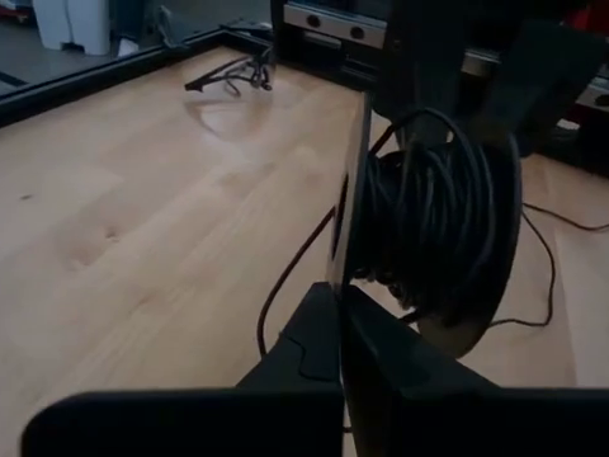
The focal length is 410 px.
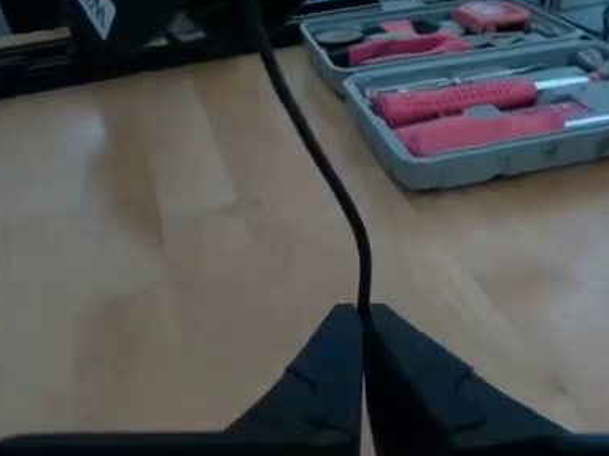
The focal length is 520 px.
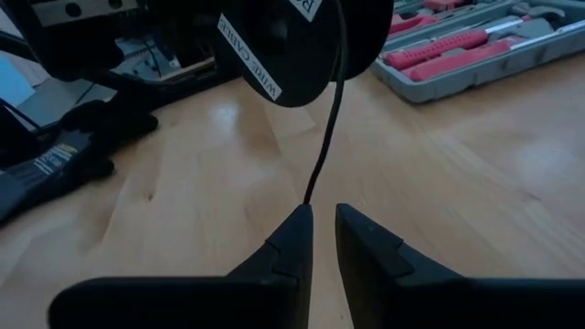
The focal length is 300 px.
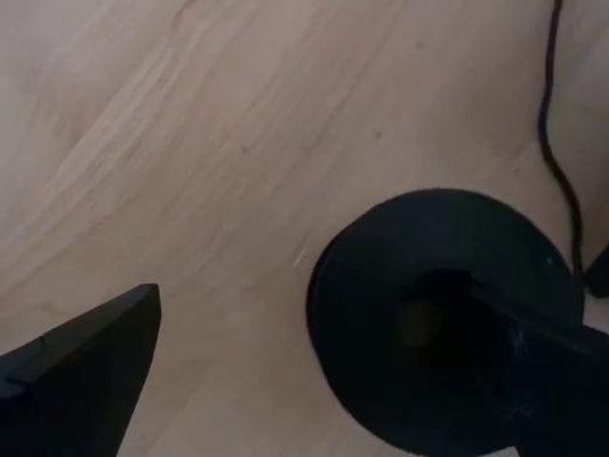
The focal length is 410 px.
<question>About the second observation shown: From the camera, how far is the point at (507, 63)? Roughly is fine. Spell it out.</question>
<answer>thirty-seven centimetres</answer>
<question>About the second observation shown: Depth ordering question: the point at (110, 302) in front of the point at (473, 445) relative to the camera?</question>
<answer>no</answer>
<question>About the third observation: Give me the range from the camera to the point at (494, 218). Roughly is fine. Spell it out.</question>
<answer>seventeen centimetres</answer>
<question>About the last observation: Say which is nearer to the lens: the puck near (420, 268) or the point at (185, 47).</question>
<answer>the puck near (420, 268)</answer>
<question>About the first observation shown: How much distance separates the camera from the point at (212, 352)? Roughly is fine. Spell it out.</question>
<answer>twenty-two centimetres</answer>
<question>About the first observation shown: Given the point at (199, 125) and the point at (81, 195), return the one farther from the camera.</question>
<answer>the point at (199, 125)</answer>
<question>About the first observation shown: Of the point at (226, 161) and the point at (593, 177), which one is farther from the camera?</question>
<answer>the point at (593, 177)</answer>
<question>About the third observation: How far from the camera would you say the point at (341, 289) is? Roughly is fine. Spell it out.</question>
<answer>sixteen centimetres</answer>
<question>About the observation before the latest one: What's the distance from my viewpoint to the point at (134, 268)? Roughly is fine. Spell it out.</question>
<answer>twenty-two centimetres</answer>
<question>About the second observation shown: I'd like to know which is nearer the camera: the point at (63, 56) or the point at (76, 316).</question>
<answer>the point at (76, 316)</answer>
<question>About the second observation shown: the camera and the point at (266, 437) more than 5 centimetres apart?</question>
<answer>no</answer>
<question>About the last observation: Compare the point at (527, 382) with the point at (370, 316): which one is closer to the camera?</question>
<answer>the point at (527, 382)</answer>
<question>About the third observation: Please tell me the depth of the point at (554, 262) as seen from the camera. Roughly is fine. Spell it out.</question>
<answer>fourteen centimetres</answer>
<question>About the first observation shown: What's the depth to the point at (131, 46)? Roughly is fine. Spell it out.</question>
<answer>two hundred forty centimetres</answer>
